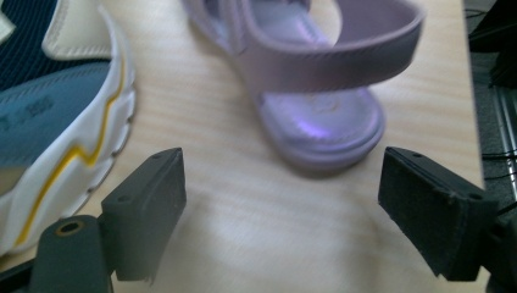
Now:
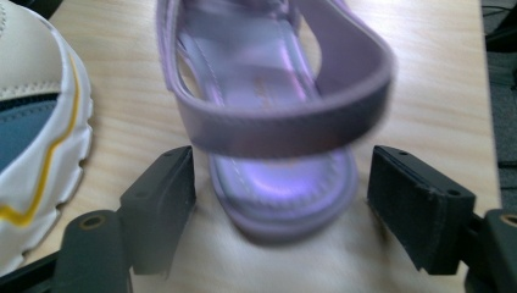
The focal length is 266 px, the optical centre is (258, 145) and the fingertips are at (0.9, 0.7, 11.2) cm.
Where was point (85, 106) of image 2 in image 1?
[130, 73]
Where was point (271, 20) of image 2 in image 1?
[282, 4]
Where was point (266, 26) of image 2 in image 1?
[279, 8]
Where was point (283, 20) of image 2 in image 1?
[294, 3]
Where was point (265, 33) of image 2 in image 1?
[280, 14]
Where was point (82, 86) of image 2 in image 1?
[126, 55]
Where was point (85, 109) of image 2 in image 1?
[130, 75]
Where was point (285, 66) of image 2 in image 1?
[304, 37]
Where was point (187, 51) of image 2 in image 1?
[218, 32]
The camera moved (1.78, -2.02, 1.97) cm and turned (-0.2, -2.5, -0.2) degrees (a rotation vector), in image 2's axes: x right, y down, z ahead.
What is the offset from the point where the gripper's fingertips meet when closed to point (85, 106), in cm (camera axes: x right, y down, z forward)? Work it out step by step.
Same point in image 1: (130, 73)
Lens distortion: small
Corrected for the turn = (130, 73) rotated by (0.2, 2.5, 0.2) degrees = (144, 73)
Disparity in x = 144 - 85 = 59 px
Pixels from centre = 144 - 258 = -114 px
Depth = (focal length × move right - pixels from centre × move ahead) / disparity = (266 × 1.78 - (-114) × 1.97) / 59 = (473.48 - (-224.58)) / 59 = 698.06 / 59 = 11.8 cm
Right of the camera = (x - centre x) × depth / focal length = (85 - 258) × 11.8 / 266 = -7.7 cm
Down from the camera = (y - centre y) × depth / focal length = (106 - 145) × 11.8 / 266 = -1.7 cm
From the fingertips = (right, down, depth) - fingertips = (-7.7, -1.7, 11.8) - (0.9, 0.7, 11.2) = (-8.6, -2.4, 0.6) cm
Would the fingertips close on that exact spot? no
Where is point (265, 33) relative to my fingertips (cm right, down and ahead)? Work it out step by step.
Same point in image 1: (280, 14)
Lens distortion: small
Corrected for the turn = (280, 14) rotated by (0.2, 2.5, 0.2) degrees = (292, 12)
Disparity in x = 292 - 265 = 27 px
Pixels from centre = 292 - 258 = 34 px
Depth = (focal length × move right - pixels from centre × move ahead) / disparity = (266 × 1.78 - 34 × 1.97) / 27 = (473.48 - 66.98) / 27 = 406.5 / 27 = 15.1 cm
Right of the camera = (x - centre x) × depth / focal length = (265 - 258) × 15.1 / 266 = 0.4 cm
Down from the camera = (y - centre y) × depth / focal length = (33 - 145) × 15.1 / 266 = -6.4 cm
From the fingertips = (right, down, depth) - fingertips = (0.4, -6.4, 15.1) - (0.9, 0.7, 11.2) = (-0.5, -7.1, 3.9) cm
Would the fingertips close on that exact spot? no
